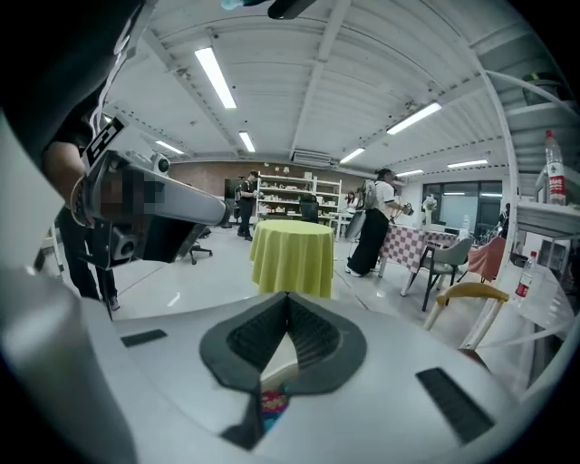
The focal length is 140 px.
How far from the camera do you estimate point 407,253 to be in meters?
1.27

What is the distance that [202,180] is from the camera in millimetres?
4988

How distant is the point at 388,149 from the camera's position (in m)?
3.39

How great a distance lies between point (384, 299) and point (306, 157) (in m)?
4.70

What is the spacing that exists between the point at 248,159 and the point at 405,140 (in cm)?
526.0

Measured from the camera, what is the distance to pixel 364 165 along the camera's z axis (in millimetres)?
5075

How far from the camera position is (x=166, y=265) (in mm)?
1507

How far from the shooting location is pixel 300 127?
2771 millimetres

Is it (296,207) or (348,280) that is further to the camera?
(296,207)

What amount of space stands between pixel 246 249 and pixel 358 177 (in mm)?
5243

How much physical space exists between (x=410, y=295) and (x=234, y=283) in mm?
2067

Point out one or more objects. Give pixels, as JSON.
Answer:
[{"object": "rubbish", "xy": [271, 399]}]

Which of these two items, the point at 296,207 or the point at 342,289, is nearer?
the point at 342,289

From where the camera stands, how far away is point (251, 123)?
9.662 feet

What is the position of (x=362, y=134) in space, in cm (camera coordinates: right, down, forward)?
(190.0, -247.8, 295.7)

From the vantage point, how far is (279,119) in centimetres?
276.4

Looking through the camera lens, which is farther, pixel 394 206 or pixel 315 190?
pixel 315 190

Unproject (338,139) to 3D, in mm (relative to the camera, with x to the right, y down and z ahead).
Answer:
(1403, -2585, 3434)
